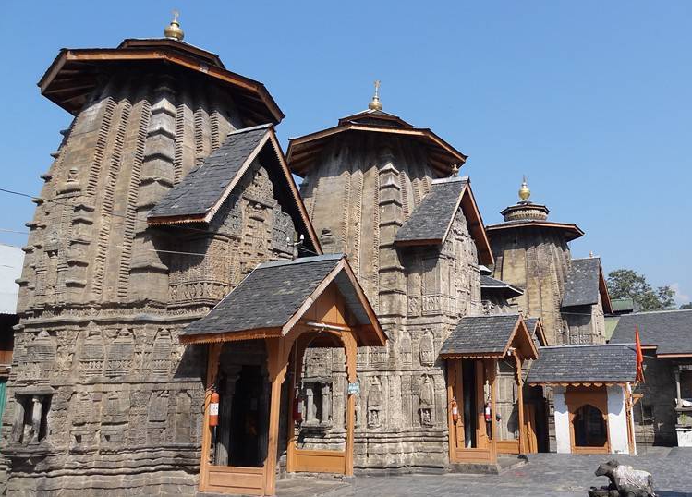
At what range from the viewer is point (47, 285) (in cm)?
1516

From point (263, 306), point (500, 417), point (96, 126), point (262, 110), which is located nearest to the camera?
point (263, 306)

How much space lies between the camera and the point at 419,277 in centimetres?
2141

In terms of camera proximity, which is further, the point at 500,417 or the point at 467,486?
the point at 500,417

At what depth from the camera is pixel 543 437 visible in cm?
3116

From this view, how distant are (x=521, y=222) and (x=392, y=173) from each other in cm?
1629

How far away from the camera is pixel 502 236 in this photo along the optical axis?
37.1m

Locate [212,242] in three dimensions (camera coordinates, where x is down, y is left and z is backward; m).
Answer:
(-0.15, 3.24, -14.94)

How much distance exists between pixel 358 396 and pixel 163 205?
31.9ft

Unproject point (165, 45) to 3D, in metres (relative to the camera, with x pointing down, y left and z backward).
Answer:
(-5.53, 4.91, -16.72)

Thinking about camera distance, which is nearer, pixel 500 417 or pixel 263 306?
pixel 263 306

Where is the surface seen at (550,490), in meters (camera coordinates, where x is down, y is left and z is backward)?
(6.30, -5.32, -15.98)

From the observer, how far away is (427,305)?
2105 centimetres

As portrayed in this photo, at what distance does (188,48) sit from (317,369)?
11.2 meters

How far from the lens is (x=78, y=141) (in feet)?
54.1

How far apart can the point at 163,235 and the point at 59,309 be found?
9.97ft

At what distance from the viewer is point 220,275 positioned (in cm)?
1497

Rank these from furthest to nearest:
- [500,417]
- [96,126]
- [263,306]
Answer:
[500,417] → [96,126] → [263,306]

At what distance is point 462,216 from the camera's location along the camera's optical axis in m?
23.2

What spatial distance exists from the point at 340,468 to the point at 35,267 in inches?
366

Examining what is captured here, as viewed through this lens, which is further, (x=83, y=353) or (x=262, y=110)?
(x=262, y=110)

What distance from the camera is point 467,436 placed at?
942 inches

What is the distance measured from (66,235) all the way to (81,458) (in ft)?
17.7
